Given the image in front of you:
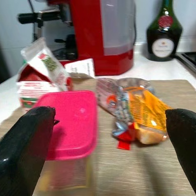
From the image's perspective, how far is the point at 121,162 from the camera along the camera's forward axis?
0.584ft

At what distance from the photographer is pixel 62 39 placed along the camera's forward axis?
22.62 inches

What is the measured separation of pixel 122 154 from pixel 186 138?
117 mm

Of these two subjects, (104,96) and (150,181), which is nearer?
(150,181)

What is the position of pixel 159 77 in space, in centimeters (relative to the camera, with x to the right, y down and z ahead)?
(14.4, -4.8, 38.7)

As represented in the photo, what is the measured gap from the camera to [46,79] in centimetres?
22.5

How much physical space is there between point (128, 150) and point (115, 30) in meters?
0.283

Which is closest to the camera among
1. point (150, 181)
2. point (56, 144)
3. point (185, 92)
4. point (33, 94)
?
point (56, 144)

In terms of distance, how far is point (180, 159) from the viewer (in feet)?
0.284

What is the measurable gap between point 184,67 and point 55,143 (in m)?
0.413

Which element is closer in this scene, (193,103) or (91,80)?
(193,103)

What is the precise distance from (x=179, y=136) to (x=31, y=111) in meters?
0.077

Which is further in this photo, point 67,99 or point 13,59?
point 13,59

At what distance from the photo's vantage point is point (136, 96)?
19.9cm

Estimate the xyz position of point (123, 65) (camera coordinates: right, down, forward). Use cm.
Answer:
(6.4, -8.1, 41.6)

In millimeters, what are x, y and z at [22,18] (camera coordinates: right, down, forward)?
(-212, -222, 460)

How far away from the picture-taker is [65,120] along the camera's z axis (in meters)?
0.143

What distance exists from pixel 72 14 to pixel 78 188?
34.9 cm

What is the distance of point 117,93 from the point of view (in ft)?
0.742

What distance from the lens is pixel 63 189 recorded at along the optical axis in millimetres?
142

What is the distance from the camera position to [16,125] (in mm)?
70

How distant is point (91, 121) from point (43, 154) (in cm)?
6.2

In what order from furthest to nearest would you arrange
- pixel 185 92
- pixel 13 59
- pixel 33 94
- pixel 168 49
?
pixel 13 59 > pixel 168 49 > pixel 185 92 > pixel 33 94
